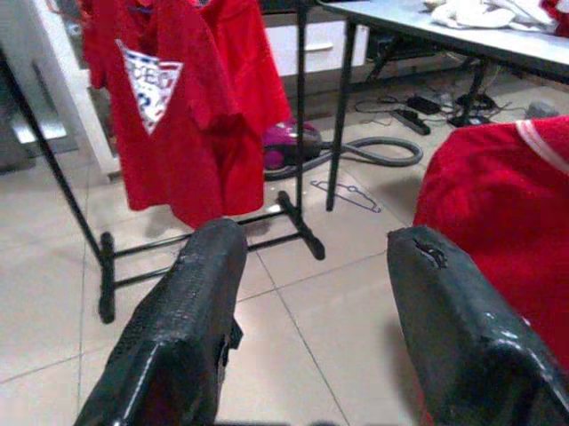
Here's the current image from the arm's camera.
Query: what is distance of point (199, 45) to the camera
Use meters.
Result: I'd say 0.765 meters.
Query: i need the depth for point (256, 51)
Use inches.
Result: It's about 32.0 inches away.
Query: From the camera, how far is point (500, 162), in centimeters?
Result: 36.6 centimeters or so.
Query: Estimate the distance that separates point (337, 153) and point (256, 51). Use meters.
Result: The distance is about 0.523 meters.
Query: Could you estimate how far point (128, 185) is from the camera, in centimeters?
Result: Its depth is about 104.9 centimeters.
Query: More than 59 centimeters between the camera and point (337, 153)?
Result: yes
